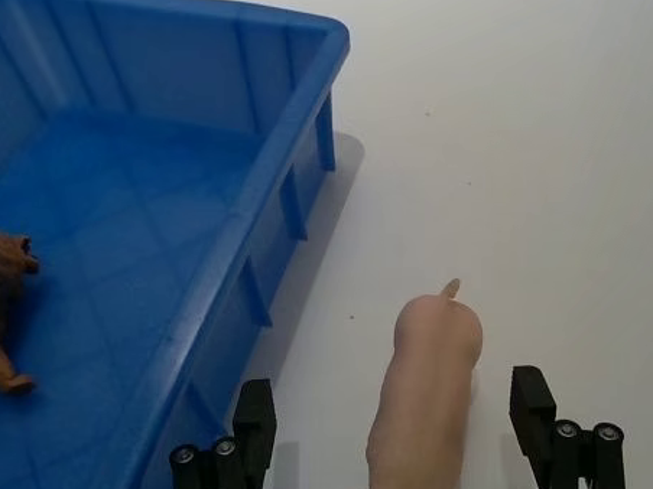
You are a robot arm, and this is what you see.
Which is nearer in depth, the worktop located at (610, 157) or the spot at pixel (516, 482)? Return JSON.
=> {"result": "spot at pixel (516, 482)"}
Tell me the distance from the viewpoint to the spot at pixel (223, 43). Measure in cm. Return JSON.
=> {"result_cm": 26.8}
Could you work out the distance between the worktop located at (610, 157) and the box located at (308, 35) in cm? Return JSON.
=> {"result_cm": 17.1}
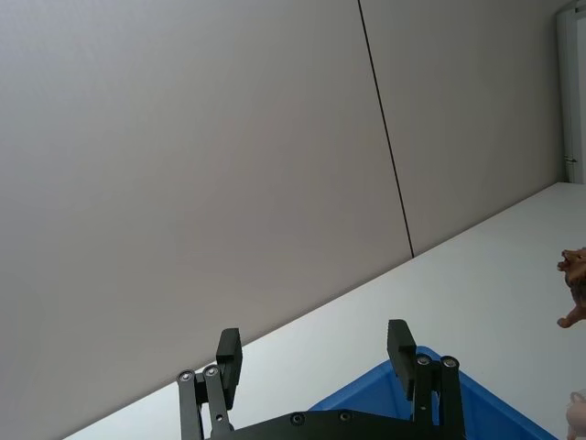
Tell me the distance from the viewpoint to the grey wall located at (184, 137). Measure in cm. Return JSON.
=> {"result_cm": 49.5}
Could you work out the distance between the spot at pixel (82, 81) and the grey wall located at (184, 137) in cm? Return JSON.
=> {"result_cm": 13.6}
